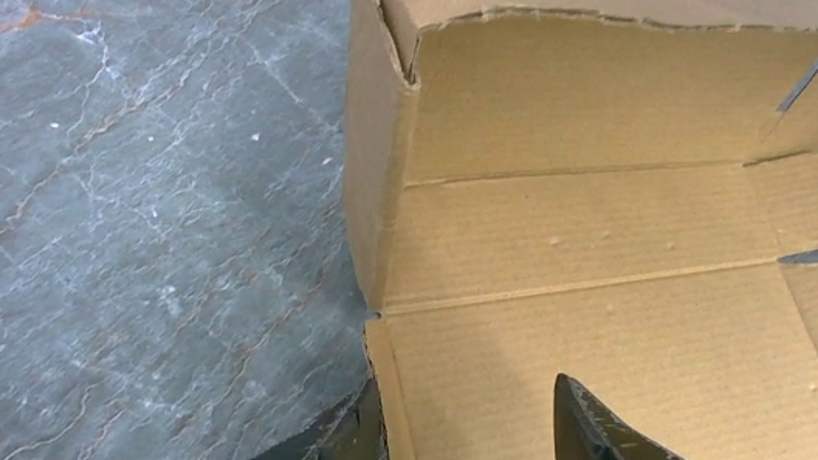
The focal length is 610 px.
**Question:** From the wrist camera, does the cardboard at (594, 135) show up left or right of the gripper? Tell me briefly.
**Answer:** Looks like right.

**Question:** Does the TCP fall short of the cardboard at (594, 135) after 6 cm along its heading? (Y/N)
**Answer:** Y

